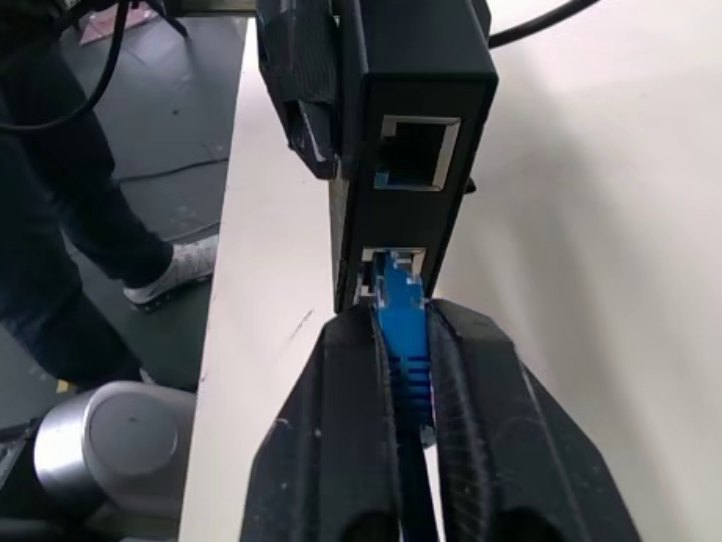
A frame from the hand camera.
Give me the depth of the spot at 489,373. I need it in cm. roughly 7.3 cm
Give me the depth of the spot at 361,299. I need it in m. roughly 0.117 m
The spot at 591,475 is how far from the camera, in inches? roughly 2.5 in
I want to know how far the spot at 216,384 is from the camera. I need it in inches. roughly 9.8 in
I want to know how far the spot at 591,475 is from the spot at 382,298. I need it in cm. roughly 4.6 cm
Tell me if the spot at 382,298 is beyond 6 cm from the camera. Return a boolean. true
